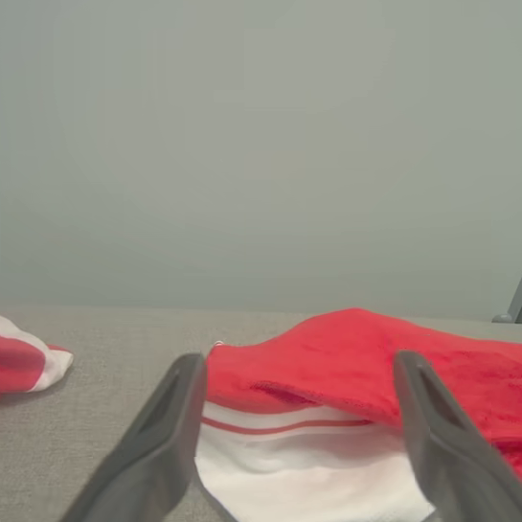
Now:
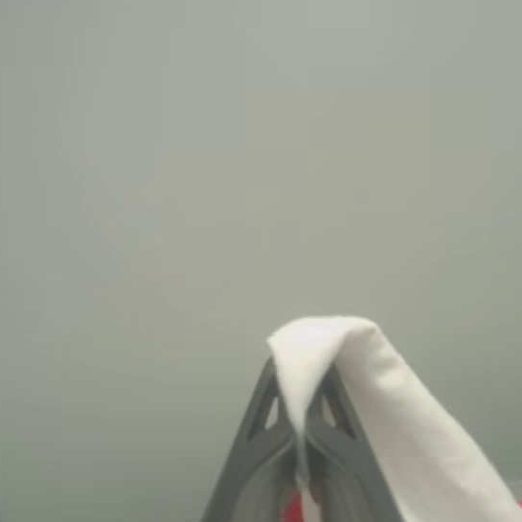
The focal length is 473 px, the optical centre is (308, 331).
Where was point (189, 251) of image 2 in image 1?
[135, 49]
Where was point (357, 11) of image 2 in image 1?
out of view
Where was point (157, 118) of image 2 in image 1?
out of view
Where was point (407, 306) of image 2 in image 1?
[361, 154]
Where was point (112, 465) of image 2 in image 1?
[46, 278]
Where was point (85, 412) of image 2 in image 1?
[19, 215]
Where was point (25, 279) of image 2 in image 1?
out of view
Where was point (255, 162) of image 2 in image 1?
out of view
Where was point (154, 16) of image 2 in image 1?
out of view
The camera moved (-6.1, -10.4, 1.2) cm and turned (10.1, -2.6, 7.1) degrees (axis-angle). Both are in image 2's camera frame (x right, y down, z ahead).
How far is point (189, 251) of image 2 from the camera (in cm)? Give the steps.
Same point in image 1: (135, 49)
Lens distortion: too large to triangulate
Estimated depth ≈ 59.1 cm
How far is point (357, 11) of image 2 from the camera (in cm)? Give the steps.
Same point in image 1: out of view, so can't triangulate
Estimated depth ≈ 54.0 cm
